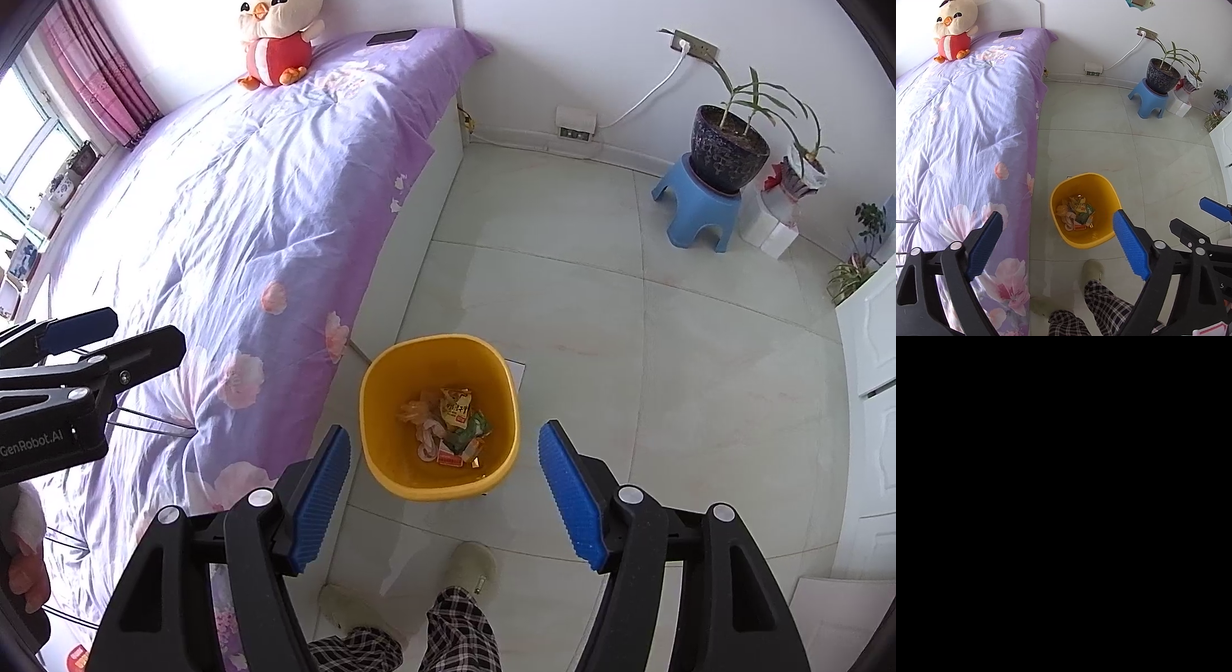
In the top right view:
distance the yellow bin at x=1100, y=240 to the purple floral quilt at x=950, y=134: 594 millimeters
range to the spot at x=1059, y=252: 736 millimeters
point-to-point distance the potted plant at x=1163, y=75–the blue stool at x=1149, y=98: 234 millimeters
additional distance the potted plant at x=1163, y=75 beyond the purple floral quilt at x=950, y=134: 314 millimeters
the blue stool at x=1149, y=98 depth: 961 millimeters
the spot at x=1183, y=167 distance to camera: 955 millimeters
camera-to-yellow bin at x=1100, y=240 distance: 425 millimeters
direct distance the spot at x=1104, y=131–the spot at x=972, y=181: 889 millimeters
